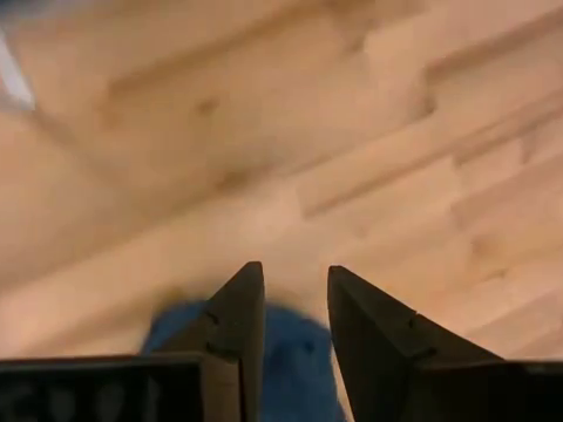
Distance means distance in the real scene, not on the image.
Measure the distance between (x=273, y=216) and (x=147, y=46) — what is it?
20.3cm

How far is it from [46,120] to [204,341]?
1.147 feet

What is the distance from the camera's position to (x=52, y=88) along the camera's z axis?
331 mm

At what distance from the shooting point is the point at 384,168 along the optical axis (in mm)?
411

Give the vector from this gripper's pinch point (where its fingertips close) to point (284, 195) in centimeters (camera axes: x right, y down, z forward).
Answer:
(-0.3, -3.6, 28.5)

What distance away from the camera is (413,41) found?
1.312 ft

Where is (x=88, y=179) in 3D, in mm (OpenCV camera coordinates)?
(-179, -29, 345)

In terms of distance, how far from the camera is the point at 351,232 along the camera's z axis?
16.26 inches

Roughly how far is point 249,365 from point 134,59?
1.158 feet

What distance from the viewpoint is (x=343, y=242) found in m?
0.412

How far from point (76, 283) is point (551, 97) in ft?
1.810

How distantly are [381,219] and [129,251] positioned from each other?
263 mm

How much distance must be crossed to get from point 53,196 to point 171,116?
0.430ft

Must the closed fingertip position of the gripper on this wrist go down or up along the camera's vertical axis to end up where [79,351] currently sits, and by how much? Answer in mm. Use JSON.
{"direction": "down", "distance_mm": 114}

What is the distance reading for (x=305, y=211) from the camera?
40.1cm

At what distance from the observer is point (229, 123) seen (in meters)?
0.379

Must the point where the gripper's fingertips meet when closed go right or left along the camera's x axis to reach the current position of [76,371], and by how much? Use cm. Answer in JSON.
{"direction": "left", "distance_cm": 2.5}

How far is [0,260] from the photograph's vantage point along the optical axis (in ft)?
1.081

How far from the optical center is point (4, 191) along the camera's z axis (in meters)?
0.326

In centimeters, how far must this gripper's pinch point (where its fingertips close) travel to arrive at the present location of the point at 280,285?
29.4

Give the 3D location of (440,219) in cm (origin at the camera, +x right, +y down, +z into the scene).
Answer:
(17.8, 1.0, 43.3)

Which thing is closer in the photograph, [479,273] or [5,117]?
[5,117]

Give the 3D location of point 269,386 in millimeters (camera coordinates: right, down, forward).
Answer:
(-11, 158, 339)
